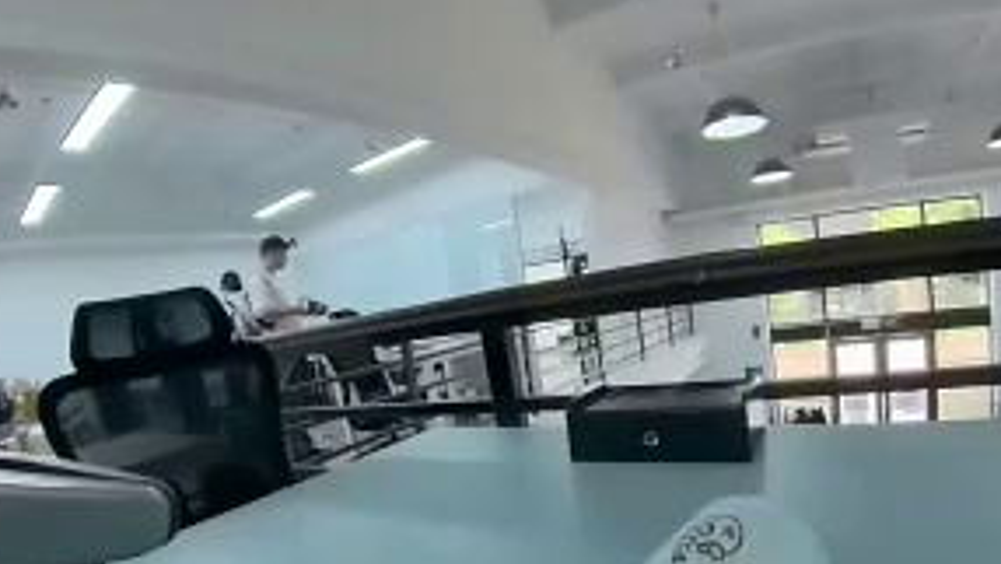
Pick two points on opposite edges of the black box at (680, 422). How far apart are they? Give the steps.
True size ≈ 23.9 cm
Endpoints: (568, 422), (747, 422)
Size in the image = 747 − 568 = 179 px
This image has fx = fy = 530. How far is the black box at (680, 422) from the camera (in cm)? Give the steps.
Depth = focal length × true size ÷ size in the image = 530 × 23.9 ÷ 179 = 70.8 cm
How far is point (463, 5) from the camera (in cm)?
350.5
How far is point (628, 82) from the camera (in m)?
5.480
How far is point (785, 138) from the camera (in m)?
5.987
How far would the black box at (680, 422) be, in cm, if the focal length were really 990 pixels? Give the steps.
Depth = focal length × true size ÷ size in the image = 990 × 23.9 ÷ 179 = 132.2 cm
